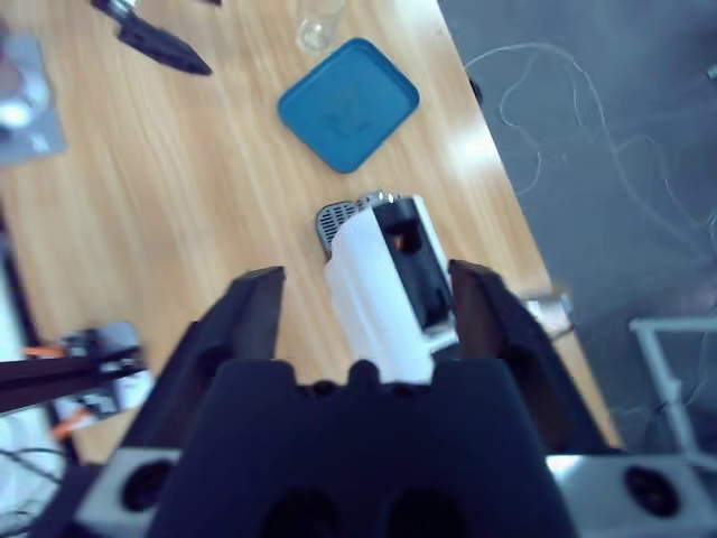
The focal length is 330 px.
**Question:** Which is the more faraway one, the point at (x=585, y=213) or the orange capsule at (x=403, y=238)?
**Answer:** the point at (x=585, y=213)

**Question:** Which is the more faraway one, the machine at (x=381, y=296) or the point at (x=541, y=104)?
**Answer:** the point at (x=541, y=104)

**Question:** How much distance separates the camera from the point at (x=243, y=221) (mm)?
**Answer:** 514 mm

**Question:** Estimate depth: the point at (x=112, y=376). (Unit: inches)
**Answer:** 16.1 in

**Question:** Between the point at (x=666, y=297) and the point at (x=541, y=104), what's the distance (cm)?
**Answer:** 122.5 cm

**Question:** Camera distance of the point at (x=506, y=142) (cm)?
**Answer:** 161.5 cm

